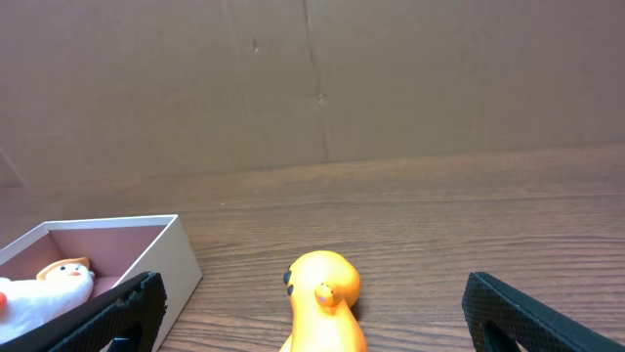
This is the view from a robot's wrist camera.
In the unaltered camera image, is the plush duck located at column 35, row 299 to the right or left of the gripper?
left
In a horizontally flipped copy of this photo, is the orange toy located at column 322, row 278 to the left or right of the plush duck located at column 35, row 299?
left
